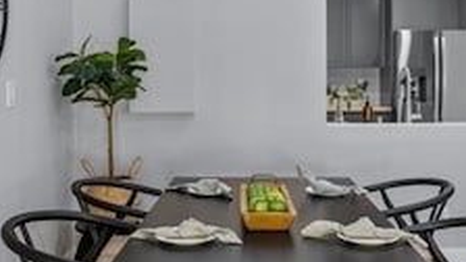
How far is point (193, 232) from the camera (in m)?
2.29
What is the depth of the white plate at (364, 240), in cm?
223.0
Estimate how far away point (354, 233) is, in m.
2.31
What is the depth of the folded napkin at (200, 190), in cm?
319.1
